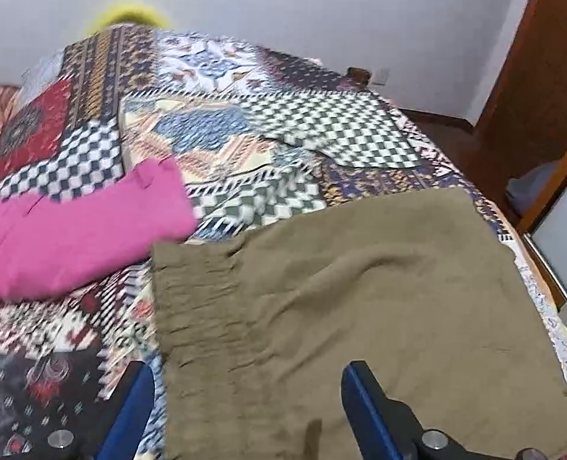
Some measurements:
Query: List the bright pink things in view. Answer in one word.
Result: Cloth
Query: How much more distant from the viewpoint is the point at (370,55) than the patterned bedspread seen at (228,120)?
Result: 123.9 centimetres
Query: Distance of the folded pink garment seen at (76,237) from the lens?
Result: 30.5 centimetres
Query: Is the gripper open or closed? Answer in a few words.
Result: It is open.
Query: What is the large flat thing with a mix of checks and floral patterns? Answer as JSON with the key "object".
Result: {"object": "bedspread"}
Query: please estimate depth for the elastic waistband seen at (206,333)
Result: 19.7 centimetres
